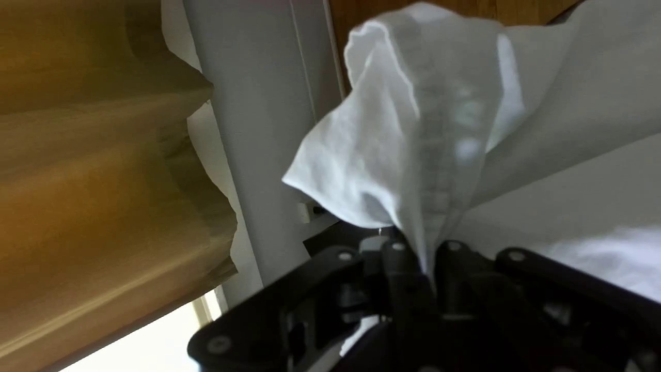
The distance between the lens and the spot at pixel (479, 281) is 10 cm.
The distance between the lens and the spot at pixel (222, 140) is 104 cm.
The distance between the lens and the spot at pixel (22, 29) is 67 cm.
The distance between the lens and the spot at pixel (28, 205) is 66 cm.
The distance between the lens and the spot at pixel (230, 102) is 108 cm.
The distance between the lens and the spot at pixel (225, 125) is 107 cm.
